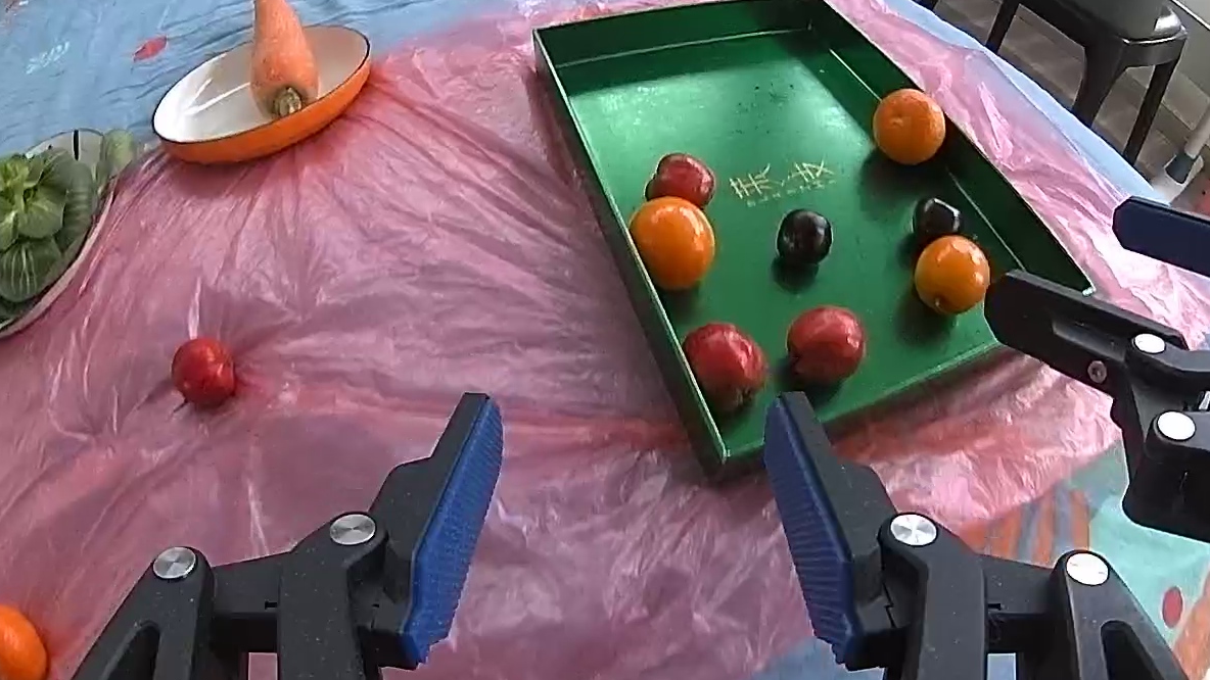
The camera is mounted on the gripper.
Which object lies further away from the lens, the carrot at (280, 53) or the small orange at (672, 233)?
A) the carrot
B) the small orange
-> A)
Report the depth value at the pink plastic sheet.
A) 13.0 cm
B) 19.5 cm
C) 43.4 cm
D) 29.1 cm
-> D)
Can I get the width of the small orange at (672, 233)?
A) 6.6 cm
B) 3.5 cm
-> B)
